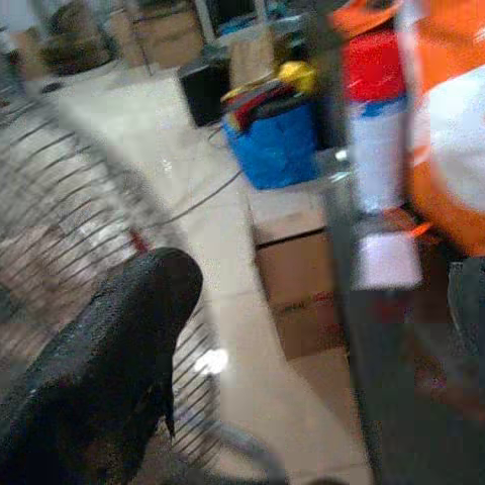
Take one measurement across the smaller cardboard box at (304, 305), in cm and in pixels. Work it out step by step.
True span ≈ 35.7 cm
Endpoints: (284, 217), (316, 353)
Span in the image = √((316 − 284)² + (353 − 217)²) = 140 px
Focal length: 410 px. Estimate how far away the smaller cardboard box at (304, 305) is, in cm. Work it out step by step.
Depth = focal length × true span ÷ span in the image = 410 × 35.7 ÷ 140 = 104.6 cm
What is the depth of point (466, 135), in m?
0.324
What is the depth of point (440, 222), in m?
0.409
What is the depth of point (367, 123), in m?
0.426
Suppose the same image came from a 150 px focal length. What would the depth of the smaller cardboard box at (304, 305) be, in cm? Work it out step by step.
Depth = focal length × true span ÷ span in the image = 150 × 35.7 ÷ 140 = 38.2 cm
